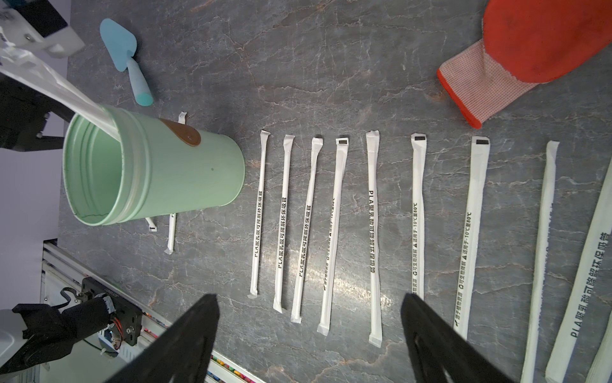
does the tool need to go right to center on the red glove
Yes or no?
Yes

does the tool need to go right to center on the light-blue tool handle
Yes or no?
No

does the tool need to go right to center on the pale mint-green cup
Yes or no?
No

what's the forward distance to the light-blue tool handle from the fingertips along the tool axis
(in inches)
Roughly 12.9 in.

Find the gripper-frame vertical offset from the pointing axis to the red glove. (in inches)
Just 4.5 in up.

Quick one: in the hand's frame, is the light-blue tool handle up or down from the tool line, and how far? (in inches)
The light-blue tool handle is 2.3 in up.

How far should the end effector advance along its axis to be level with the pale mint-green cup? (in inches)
4.5 in along the approach axis.

